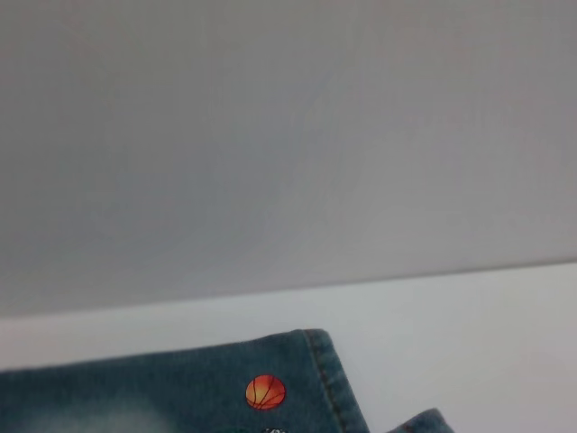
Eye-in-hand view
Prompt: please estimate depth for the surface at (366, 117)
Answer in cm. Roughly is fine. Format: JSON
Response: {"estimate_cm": 39}

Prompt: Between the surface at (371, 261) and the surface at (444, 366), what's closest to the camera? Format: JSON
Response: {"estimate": "surface at (444, 366)"}

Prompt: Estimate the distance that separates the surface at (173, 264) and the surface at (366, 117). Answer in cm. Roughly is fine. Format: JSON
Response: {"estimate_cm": 20}

